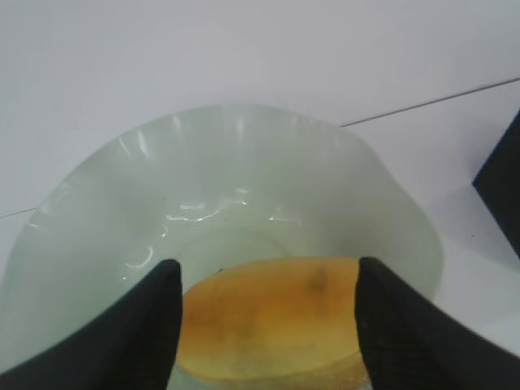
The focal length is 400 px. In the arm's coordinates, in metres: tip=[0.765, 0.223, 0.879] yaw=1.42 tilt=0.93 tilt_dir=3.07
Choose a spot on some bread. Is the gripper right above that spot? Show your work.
Bread: at (268, 326)
Going straight down, the gripper lands at: (279, 326)
Error right in the picture ~ -0.005 m
Error up in the picture ~ 0.000 m
Picture right, in the arm's axes = (cos(yaw), sin(yaw)) = (cos(1.42), sin(1.42)) = (0.150, 0.989)
Picture up, in the arm's axes = (-sin(yaw), cos(yaw)) = (-0.989, 0.150)
Move = error right * picture right + error up * picture up = -0.005 * (0.150, 0.989) + 0.000 * (-0.989, 0.150) = (-0.001, -0.005) m
Goal = tip + move = (0.765, 0.223) + (-0.001, -0.005) = (0.764, 0.218) m
Length of the move = sqrt((-0.001)**2 + (-0.005)**2) = 0.005 m
Lined up (within 0.02 m)? 0.005 < 0.02, so yes
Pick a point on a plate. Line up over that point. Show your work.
Plate: at (98, 220)
Going straight down, the gripper lands at: (279, 326)
Error right in the picture ~ -0.104 m
Error up in the picture ~ 0.065 m
Picture right, in the arm's axes = (cos(yaw), sin(yaw)) = (cos(1.42), sin(1.42)) = (0.150, 0.989)
Picture up, in the arm's axes = (-sin(yaw), cos(yaw)) = (-0.989, 0.150)
Move = error right * picture right + error up * picture up = -0.104 * (0.150, 0.989) + 0.065 * (-0.989, 0.150) = (-0.080, -0.093) m
Goal = tip + move = (0.765, 0.223) + (-0.080, -0.093) = (0.685, 0.130) m
Length of the move = sqrt((-0.080)**2 + (-0.093)**2) = 0.123 m
Already lined up (within 0.02 m)? 0.123 >= 0.02, so no
